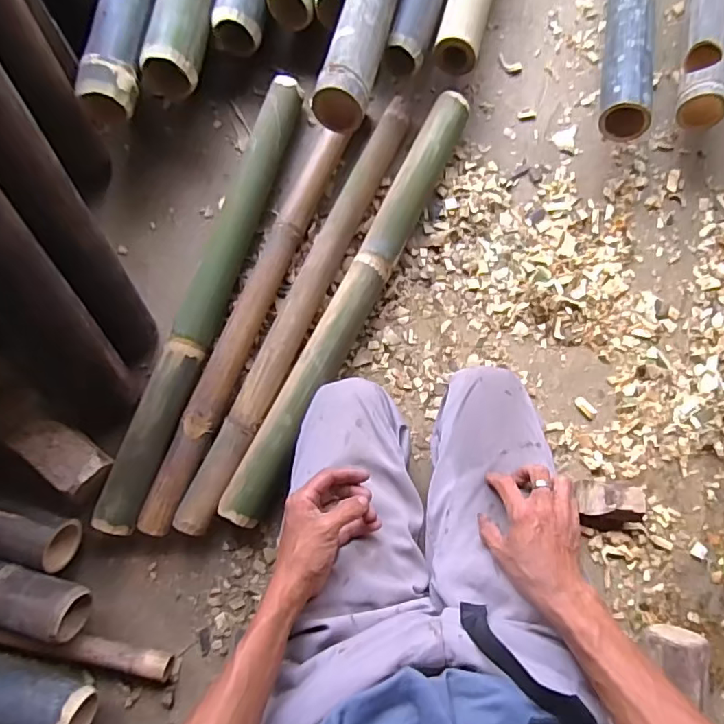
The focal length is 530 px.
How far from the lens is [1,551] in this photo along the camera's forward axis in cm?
63.8

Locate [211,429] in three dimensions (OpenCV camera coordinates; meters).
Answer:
(-0.189, 0.090, 0.697)

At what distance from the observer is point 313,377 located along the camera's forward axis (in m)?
0.68

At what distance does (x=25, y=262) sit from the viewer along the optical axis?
536mm

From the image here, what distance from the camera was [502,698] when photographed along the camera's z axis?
0.36 meters

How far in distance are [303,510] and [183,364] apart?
1.002 ft

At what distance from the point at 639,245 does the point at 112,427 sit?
0.78 m

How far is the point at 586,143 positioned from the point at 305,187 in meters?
0.42

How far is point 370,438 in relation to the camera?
0.60 meters

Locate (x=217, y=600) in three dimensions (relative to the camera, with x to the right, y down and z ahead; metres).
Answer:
(-0.185, 0.314, 0.693)

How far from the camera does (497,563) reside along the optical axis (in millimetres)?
476

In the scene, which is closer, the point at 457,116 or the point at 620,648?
the point at 620,648

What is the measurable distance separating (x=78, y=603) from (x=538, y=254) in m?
0.74

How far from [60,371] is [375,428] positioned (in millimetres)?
393

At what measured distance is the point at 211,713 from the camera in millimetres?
366

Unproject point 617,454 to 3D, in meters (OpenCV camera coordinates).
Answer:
(0.355, 0.130, 0.686)

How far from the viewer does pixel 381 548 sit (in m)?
0.52

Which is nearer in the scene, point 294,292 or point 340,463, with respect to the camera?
point 340,463

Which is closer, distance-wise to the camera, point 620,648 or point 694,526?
point 620,648

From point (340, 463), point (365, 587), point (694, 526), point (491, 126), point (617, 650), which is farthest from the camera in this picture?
point (491, 126)

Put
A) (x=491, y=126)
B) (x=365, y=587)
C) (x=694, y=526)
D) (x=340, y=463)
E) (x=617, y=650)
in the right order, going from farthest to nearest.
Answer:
(x=491, y=126) > (x=694, y=526) > (x=340, y=463) > (x=365, y=587) > (x=617, y=650)

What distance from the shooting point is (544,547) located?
450 millimetres

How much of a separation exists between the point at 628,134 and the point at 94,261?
66.9cm
